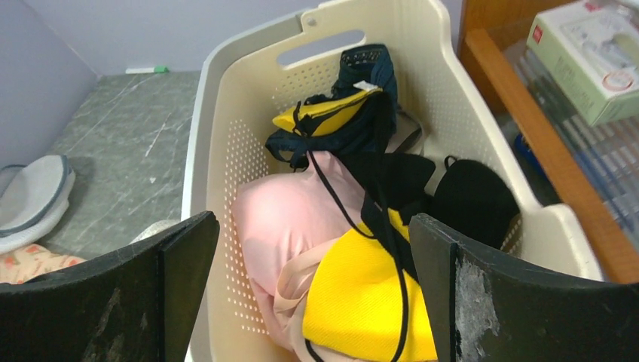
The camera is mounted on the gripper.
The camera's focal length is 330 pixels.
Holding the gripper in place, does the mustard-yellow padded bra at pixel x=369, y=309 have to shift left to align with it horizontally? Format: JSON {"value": true}
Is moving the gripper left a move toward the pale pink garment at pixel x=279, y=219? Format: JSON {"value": true}
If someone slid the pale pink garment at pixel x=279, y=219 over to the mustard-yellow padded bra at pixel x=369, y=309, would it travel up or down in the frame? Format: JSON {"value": "down"}
